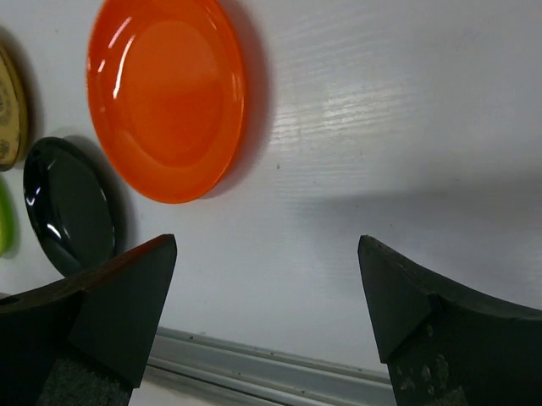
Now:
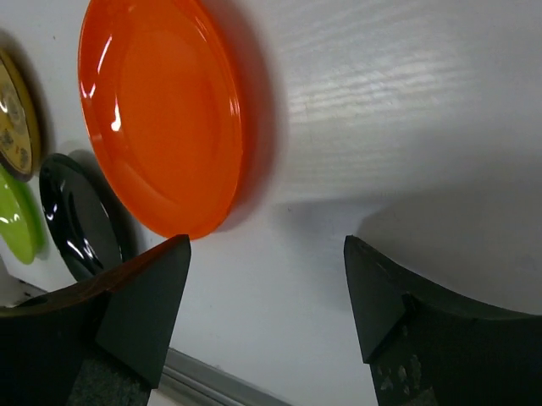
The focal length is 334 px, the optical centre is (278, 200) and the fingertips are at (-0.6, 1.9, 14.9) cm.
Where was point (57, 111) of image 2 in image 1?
[49, 99]
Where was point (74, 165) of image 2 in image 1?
[70, 145]
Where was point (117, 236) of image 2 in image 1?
[112, 218]
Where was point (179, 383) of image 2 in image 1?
[158, 369]
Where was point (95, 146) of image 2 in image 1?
[96, 121]
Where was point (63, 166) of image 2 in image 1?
[56, 148]
